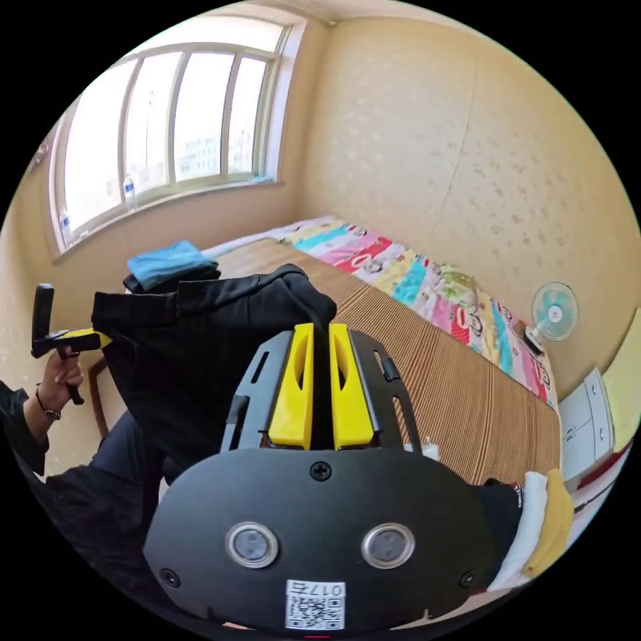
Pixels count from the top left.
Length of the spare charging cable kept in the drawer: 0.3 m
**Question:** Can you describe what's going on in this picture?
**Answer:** Someone in dark clothes is using hand-held grippers with yellow tips to handle a black garment in a bedroom. A bed with a brown striped mat and a colourful patterned cover fills much of the room, with folded clothes lying around its edges. Bright daylight comes in through a large window on the left.

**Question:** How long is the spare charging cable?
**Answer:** 0.3 m

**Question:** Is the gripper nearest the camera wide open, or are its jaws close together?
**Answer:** Its yellow jaws are close together, with just a narrow gap between them, so it is mostly closed.

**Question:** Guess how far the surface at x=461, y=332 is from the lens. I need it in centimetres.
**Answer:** About 79.7 centimetres

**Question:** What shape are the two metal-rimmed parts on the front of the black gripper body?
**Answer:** They are round.

